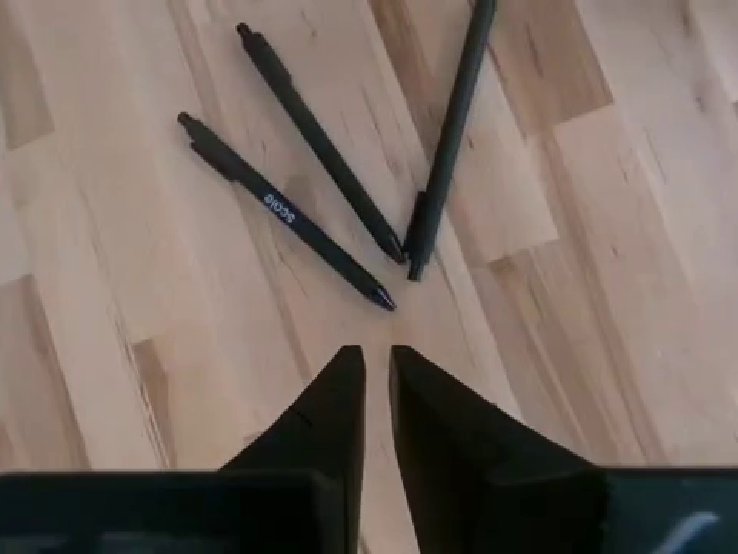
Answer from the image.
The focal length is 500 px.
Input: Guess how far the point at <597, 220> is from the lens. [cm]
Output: The point at <597, 220> sits about 23.1 centimeters away.
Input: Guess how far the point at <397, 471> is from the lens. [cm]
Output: The point at <397, 471> sits about 23.8 centimeters away.
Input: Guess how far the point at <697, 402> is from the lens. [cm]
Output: The point at <697, 402> sits about 22.6 centimeters away.
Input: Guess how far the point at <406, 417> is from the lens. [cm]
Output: The point at <406, 417> sits about 8.8 centimeters away.
